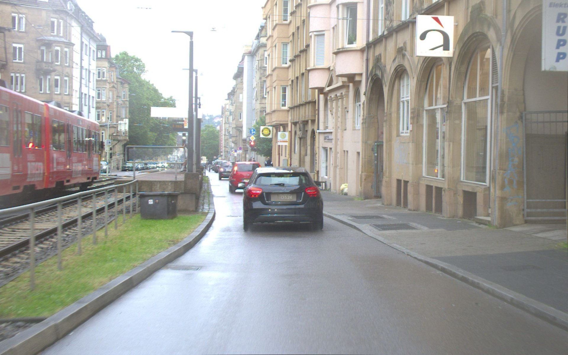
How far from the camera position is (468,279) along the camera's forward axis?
13.3 m

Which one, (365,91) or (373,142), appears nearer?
(373,142)

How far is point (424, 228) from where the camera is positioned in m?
22.0

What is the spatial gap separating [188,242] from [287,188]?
380 cm

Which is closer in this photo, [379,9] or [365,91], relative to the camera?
[379,9]

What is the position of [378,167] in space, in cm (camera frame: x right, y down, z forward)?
(362, -23, 3809)

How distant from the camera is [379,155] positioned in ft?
125

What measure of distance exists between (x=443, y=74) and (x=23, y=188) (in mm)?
12789

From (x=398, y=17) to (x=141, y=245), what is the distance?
18.4 metres

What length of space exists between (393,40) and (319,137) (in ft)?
82.4

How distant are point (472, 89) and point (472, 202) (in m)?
2.79

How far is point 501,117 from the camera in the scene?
73.0 ft

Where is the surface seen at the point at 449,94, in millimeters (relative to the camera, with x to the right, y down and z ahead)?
(4873, -2295, 29463)

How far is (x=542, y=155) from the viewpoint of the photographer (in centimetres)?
2059

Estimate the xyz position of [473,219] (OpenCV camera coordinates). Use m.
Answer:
(4.59, 1.09, 24.30)

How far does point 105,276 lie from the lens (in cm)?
1258

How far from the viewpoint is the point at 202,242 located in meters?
18.4

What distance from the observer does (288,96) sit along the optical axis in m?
76.3

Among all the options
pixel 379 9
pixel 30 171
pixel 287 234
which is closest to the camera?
pixel 287 234

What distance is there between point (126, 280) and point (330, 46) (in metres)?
39.8

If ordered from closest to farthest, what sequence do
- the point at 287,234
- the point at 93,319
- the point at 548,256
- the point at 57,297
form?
the point at 93,319
the point at 57,297
the point at 548,256
the point at 287,234

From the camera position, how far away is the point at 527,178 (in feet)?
66.9

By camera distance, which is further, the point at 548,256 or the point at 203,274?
the point at 548,256
